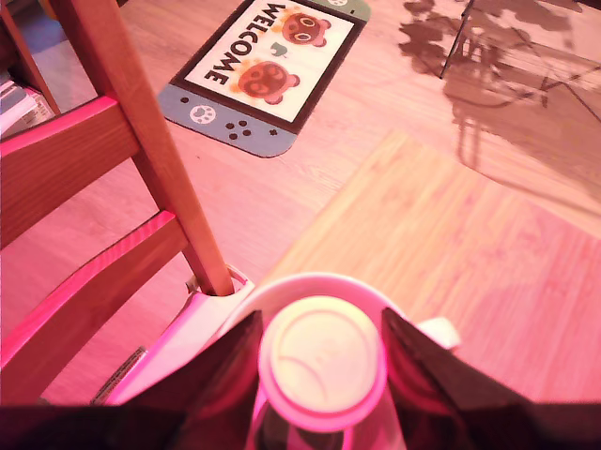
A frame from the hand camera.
Input: the depth at pixel (460, 325) in meters? No need to be exact. Number only.
Output: 0.25
Input: the depth at pixel (189, 43) in meters? No need to be exact. Number only.
Output: 1.43
Input: the depth at pixel (115, 295) in meters? No need to be exact. Number only.
Output: 0.39
